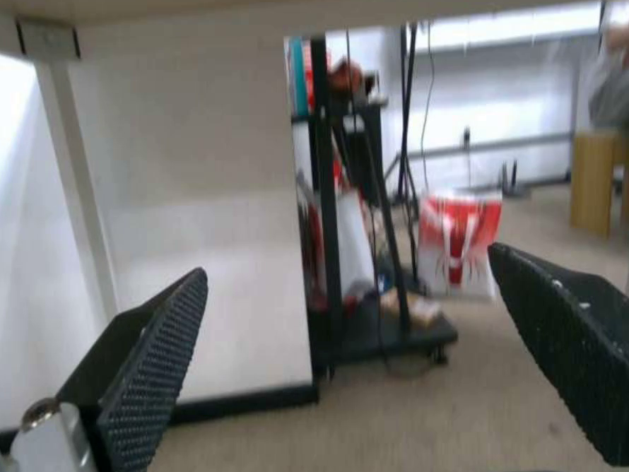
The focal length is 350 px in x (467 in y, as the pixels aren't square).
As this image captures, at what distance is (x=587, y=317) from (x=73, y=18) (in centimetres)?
73.8

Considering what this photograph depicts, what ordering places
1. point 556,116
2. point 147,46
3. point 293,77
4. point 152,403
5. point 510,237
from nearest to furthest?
point 152,403 < point 147,46 < point 293,77 < point 510,237 < point 556,116

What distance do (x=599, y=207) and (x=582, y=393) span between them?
2192 mm

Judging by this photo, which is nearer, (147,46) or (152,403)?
(152,403)

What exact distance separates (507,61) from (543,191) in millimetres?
876

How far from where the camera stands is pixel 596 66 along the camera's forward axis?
1.77m

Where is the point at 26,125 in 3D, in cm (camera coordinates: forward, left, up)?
(74.4, 62.3, 18.0)

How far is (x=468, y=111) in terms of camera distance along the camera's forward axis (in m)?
2.89

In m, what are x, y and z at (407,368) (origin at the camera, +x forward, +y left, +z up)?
(0.987, -0.271, -0.288)

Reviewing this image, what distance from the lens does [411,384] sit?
923 mm

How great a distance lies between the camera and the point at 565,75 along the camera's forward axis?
286.2cm

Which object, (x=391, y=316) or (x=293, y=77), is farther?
(x=391, y=316)

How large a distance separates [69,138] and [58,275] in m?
0.29

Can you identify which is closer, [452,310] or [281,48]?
[281,48]

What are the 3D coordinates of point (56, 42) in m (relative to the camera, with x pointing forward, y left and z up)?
(0.594, 0.446, 0.251)

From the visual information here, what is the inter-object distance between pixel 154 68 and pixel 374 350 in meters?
0.75

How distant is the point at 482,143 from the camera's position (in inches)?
115.06

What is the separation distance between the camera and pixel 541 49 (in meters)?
2.81

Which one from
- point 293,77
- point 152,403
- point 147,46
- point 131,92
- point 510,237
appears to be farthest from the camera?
point 510,237

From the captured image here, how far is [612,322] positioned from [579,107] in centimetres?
358.7

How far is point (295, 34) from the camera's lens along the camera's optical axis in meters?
0.64

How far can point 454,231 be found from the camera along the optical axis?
126.8 centimetres

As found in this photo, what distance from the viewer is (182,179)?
2.568 ft
